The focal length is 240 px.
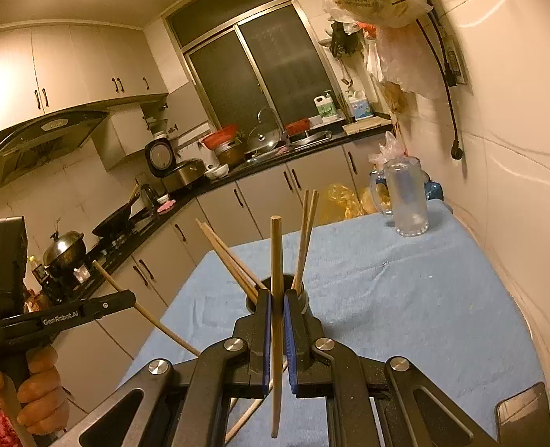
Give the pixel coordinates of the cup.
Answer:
[303, 301]

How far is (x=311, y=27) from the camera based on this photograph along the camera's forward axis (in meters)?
1.431

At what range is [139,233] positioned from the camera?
1.203m

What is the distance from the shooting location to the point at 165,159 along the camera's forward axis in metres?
1.729

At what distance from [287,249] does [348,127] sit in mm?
1150

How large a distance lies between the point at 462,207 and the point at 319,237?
0.491 m

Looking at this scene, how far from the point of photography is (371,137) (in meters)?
1.265

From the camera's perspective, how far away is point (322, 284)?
0.434 metres

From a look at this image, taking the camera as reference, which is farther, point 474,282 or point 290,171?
point 290,171

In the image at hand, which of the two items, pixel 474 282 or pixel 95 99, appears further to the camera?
pixel 95 99

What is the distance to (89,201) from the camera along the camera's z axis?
1.319m

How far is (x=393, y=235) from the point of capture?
47.2 centimetres

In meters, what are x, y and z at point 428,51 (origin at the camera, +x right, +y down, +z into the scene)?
(0.380, -0.434, 0.398)

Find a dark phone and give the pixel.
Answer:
(522, 415)

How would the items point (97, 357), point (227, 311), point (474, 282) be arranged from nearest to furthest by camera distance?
point (474, 282)
point (227, 311)
point (97, 357)

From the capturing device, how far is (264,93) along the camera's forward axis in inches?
71.87

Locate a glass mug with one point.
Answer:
[408,205]

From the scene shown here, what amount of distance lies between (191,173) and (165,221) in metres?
0.455

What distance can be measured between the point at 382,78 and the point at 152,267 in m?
1.392

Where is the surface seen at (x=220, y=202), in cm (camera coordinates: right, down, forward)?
(-38.1, -14.7, 168.2)
